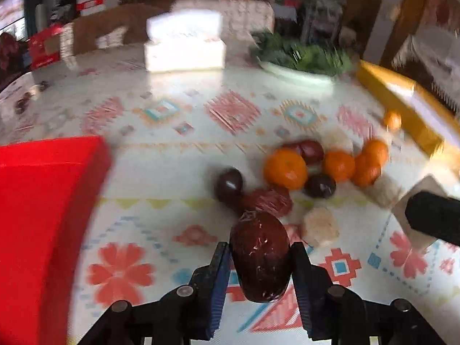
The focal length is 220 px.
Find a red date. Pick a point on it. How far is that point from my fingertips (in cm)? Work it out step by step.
Where the fingertips would meet: at (260, 248), depth ≈ 13.1 cm
Red date: at (259, 254), depth ≈ 10.2 cm
Forward = object depth − fingertip depth = 10.2 − 13.1 = -2.9 cm
Right of the fingertips ≈ 0.0 cm
Down from the fingertips ≈ -0.5 cm
Straight-line distance = √(forward² + right² + down²) = √((-2.9)² + 0.0² + (-0.5)²) = 2.9 cm
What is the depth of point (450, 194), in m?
0.246
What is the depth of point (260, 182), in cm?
19.8
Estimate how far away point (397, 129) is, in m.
0.330
